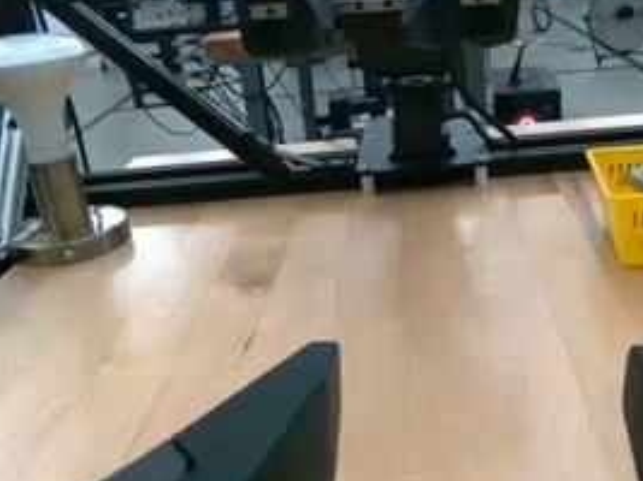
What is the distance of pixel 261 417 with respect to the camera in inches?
3.22

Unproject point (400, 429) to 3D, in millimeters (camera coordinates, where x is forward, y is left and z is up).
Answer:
(409, -43, -100)

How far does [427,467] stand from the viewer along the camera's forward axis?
0.38 m

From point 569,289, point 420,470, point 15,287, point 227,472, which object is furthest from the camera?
point 15,287

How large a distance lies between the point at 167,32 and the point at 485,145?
1.07 metres

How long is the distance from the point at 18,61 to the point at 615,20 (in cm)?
377.3

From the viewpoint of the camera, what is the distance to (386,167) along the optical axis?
74.5 cm

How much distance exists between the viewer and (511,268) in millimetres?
565

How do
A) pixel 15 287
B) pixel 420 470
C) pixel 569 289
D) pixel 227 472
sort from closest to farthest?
pixel 227 472 < pixel 420 470 < pixel 569 289 < pixel 15 287

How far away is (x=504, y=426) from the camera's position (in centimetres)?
39.8

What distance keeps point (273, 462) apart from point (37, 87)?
602 millimetres

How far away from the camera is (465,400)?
0.42 m

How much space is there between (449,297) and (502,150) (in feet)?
0.90

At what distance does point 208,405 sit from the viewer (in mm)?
457

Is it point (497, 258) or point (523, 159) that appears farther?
point (523, 159)

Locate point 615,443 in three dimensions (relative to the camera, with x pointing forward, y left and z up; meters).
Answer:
(0.371, -0.146, -0.101)

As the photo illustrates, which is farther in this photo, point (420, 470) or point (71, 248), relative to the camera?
point (71, 248)

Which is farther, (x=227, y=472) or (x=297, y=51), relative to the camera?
(x=297, y=51)

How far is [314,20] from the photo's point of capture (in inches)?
20.77

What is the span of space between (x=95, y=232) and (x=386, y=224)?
24.6cm

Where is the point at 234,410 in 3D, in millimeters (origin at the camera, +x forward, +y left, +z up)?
(84, 9, -18)

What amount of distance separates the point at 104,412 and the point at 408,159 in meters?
0.40

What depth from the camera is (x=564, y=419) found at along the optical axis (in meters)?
0.39
